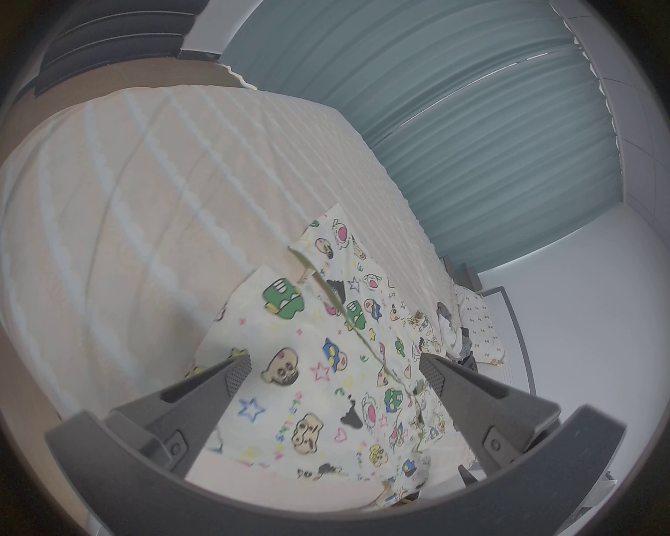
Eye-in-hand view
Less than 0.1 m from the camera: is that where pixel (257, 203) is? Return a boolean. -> false
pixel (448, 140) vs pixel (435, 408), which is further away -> pixel (448, 140)
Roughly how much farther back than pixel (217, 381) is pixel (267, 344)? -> 0.116 m
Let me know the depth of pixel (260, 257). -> 0.218 m
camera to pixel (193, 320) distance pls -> 0.137 m
